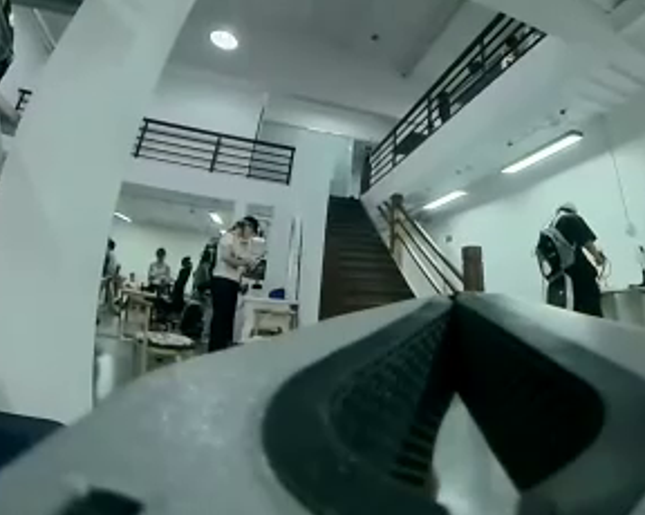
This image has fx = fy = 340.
Of the two, point (518, 227) and point (625, 30), the farther is point (518, 227).
Of point (263, 323) and point (155, 43), the lower depth value goes to point (155, 43).
The camera sees point (307, 281) at a depth of 9.6 feet.
The distance from the camera to point (182, 339) is 8.1 feet.
A straight line from point (307, 281) to point (625, 30) would be 9.9 feet long.
Along the camera's viewing axis, point (578, 25) is 4.1 feet out.
